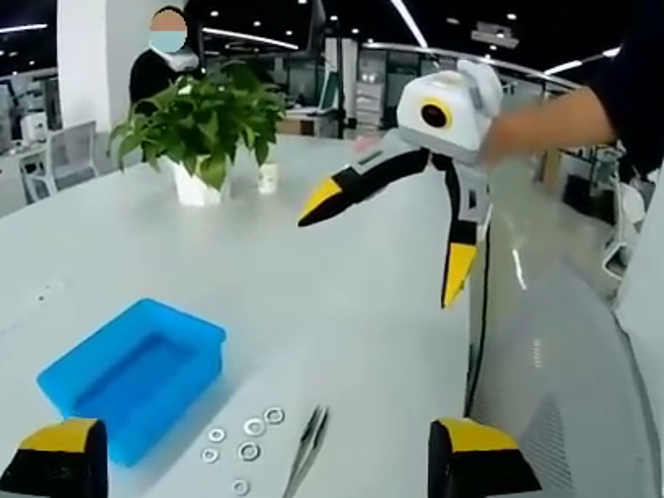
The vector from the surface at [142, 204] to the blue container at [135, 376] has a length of 60.0 centimeters.
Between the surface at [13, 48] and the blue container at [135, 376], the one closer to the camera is the blue container at [135, 376].
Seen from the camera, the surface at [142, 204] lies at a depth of 77.1 centimeters.
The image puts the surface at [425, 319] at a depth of 45.0 centimeters.
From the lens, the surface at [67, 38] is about 221.0 centimeters away.
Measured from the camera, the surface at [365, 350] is 38.7 centimeters away.
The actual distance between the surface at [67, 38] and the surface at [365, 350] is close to 392.7 centimeters.
